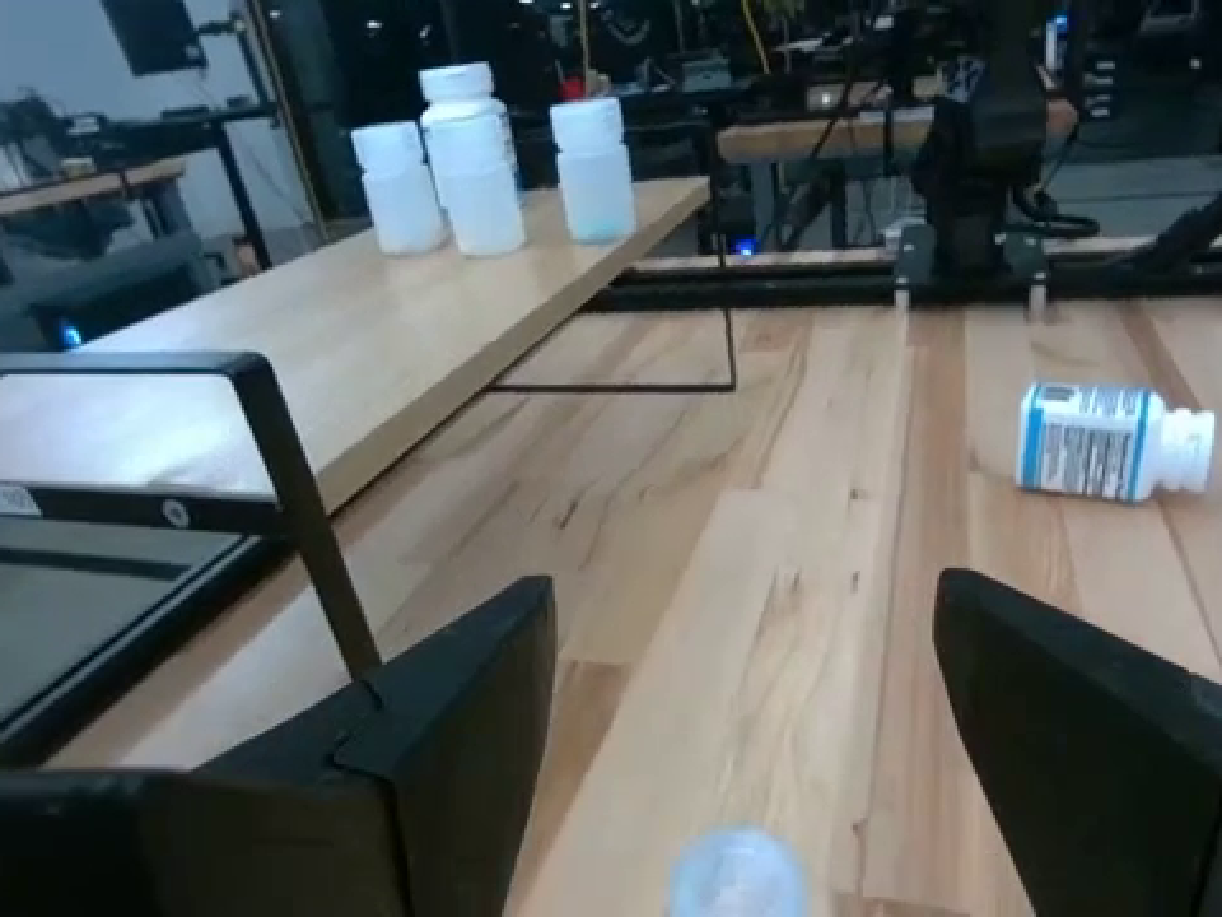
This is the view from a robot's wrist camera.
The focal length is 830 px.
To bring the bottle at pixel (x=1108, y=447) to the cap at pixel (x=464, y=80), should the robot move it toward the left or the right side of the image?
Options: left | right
left
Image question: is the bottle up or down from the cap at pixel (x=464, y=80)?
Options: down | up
down
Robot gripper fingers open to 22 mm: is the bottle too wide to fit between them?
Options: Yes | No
Yes
